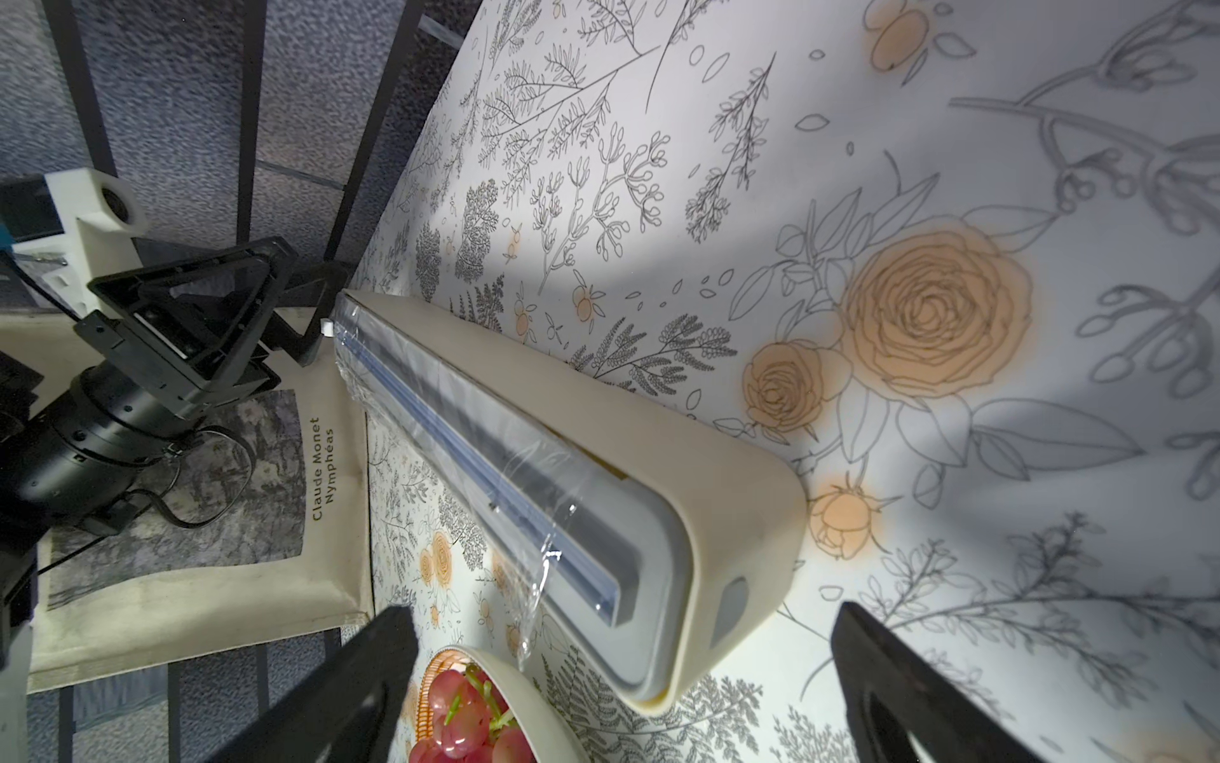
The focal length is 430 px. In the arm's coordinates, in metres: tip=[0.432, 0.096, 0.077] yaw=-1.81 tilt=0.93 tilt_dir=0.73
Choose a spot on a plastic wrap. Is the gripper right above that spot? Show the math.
Plastic wrap: pixel (528, 501)
Where the gripper would land: (629, 622)
Error right in the picture ≈ -0.042 m
Error up in the picture ≈ 0.017 m
Picture right, in the arm's axes = (cos(yaw), sin(yaw)) = (cos(-1.81), sin(-1.81)) = (-0.237, -0.972)
Picture up, in the arm's axes = (-sin(yaw), cos(yaw)) = (0.972, -0.237)
Move = error right × picture right + error up × picture up = -0.042 × (-0.237, -0.972) + 0.017 × (0.972, -0.237) = (0.026, 0.037) m
New position = tip + move = (0.432, 0.096) + (0.026, 0.037) = (0.458, 0.133) m
Length of the move = √(0.026² + 0.037²) = 0.045 m
Lined up (within 0.02 m)? 0.045 ≥ 0.02, so no
